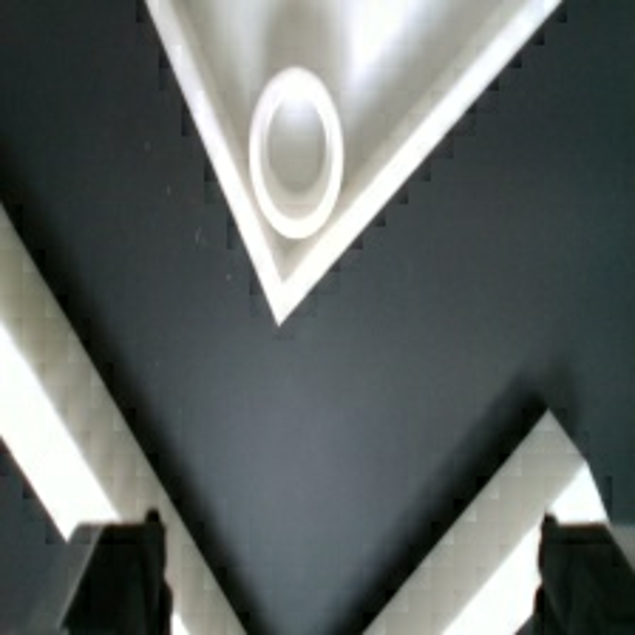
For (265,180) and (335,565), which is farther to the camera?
(335,565)

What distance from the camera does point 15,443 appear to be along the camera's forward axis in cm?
17.2

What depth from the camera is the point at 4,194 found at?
0.183 m

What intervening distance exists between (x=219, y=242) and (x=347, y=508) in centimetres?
9.0

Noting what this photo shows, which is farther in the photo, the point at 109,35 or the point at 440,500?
the point at 440,500

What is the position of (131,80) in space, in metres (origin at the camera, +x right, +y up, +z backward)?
(-0.075, 0.052, -0.178)

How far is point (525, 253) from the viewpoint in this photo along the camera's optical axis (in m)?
0.197

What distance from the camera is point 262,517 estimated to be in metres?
0.208

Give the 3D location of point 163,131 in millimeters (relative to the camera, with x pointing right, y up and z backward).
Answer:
(-64, 41, -181)

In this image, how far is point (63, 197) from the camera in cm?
18.4

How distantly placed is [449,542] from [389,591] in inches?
1.34

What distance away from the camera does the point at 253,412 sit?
198 mm

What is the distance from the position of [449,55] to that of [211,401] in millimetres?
128

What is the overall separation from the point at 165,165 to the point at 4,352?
71 mm

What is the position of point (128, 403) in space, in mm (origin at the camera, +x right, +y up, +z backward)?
(-86, -23, -200)

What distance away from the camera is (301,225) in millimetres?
171

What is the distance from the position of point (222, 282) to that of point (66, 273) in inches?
2.57

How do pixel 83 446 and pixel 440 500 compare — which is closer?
pixel 83 446

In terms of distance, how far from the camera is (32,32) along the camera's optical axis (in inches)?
6.84

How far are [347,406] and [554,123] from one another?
0.361 feet

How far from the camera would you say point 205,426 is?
0.200m
